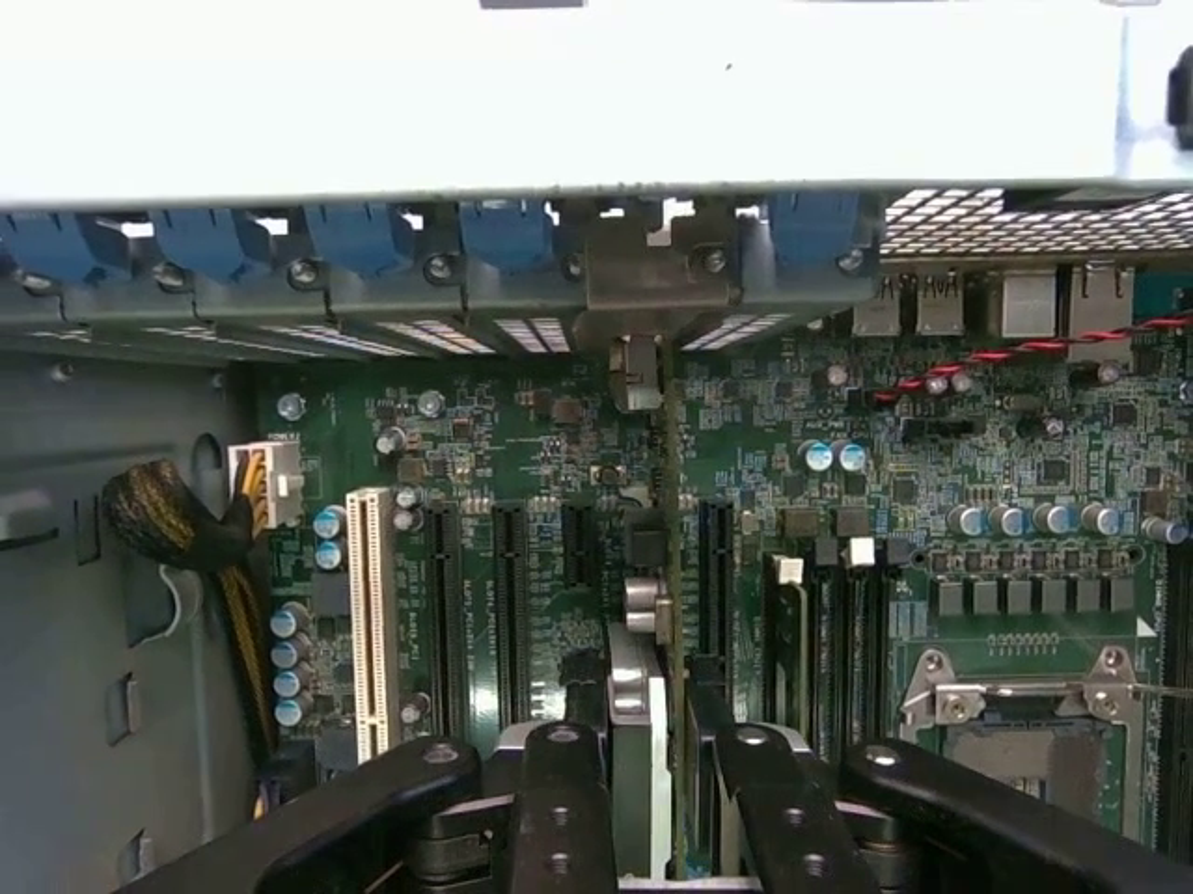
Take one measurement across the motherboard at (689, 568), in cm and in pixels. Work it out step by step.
Physical size ≈ 27.3 cm
Edge pixels: (270, 553), (1166, 586)
Size in pixels = sqrt((1166 - 270)^2 + (586 - 553)^2) = 897 px
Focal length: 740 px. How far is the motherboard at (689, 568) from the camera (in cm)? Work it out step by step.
Depth = focal length * physical size / size in pixels = 740 * 27.3 / 897 = 22.5 cm
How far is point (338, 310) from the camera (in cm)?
11.1
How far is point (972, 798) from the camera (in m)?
0.091
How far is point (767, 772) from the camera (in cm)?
9.8
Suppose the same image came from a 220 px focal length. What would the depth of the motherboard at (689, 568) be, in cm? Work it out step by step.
Depth = focal length * physical size / size in pixels = 220 * 27.3 / 897 = 6.7 cm
